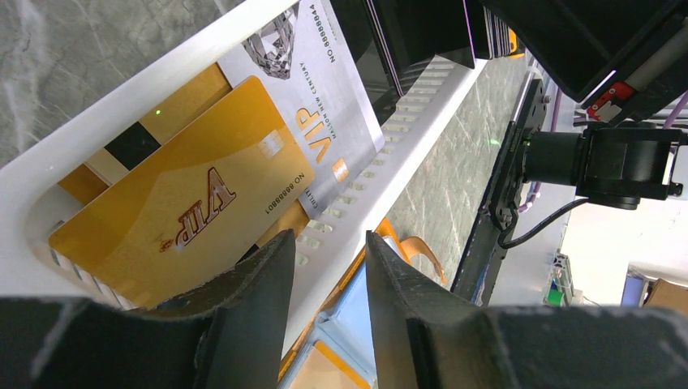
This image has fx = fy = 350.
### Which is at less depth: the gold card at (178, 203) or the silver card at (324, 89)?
Between the gold card at (178, 203) and the silver card at (324, 89), the one closer to the camera is the gold card.

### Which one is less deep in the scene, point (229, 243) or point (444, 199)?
In this photo, of point (229, 243) and point (444, 199), the one closer to the camera is point (229, 243).

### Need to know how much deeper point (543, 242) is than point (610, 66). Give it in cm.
In this image, point (543, 242) is behind point (610, 66) by roughly 52.8cm.

